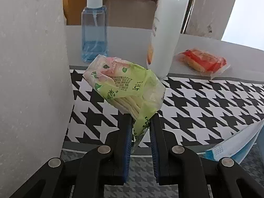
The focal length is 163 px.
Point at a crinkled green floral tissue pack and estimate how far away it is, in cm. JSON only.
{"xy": [124, 83], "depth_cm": 10.9}
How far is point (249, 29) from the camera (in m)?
1.13
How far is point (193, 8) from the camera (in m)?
1.77
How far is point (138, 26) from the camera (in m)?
2.19
